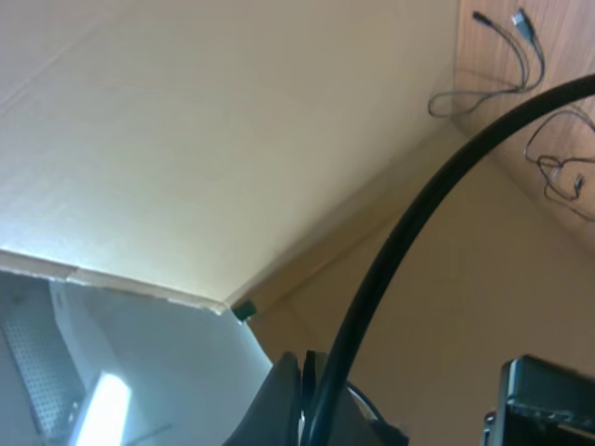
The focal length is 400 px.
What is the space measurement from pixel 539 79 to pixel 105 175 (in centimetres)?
65.5

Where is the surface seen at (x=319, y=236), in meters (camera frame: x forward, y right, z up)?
(1.087, 0.059, -0.035)

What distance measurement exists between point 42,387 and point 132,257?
2202 mm

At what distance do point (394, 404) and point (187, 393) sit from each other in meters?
2.038

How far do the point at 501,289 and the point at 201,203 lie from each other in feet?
2.191

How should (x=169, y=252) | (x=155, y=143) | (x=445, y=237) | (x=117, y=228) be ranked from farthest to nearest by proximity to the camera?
(x=445, y=237), (x=169, y=252), (x=117, y=228), (x=155, y=143)

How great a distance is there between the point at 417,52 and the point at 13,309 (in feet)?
9.419

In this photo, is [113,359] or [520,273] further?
[113,359]

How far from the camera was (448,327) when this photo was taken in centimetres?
90.7

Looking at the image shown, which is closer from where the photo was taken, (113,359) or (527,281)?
(527,281)

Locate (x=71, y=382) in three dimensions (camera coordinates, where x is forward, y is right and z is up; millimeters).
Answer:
(2521, -1412, -995)

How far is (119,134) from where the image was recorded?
0.513m

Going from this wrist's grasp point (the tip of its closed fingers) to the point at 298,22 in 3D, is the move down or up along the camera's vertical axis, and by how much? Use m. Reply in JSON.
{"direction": "up", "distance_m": 0.291}

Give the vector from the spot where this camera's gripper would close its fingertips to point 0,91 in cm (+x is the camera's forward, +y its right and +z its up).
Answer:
(30.1, -29.2, 16.4)

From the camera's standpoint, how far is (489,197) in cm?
92.9

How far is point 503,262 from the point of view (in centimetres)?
88.7

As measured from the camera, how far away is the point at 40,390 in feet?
7.668

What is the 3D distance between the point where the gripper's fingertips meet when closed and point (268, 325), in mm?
1042

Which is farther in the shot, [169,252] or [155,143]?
[169,252]

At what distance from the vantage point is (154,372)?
2.701m

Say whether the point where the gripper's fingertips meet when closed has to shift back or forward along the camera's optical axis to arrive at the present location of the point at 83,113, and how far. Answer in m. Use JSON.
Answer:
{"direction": "forward", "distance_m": 0.369}

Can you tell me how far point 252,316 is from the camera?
1129 mm

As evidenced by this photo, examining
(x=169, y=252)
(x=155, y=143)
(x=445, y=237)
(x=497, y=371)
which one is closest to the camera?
(x=155, y=143)

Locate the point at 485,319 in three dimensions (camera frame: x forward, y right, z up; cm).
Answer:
(87.9, 41.7, -21.3)

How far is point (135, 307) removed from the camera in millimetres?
2854

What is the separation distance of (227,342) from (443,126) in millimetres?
2087

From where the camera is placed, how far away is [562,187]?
760mm
